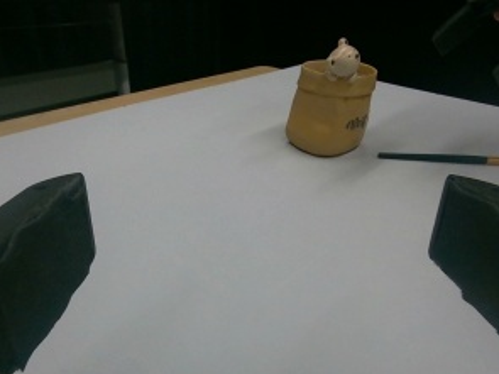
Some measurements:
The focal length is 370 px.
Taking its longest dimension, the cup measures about 0.107 m.
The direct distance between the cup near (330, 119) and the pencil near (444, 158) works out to 0.130 m.
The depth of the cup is 0.349 m.
